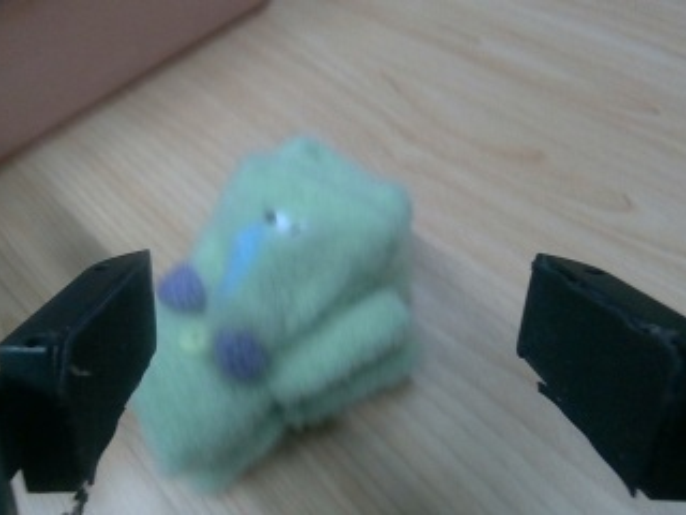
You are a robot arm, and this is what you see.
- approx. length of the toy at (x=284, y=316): 4.5 inches
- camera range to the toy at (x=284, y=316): 5.6 inches
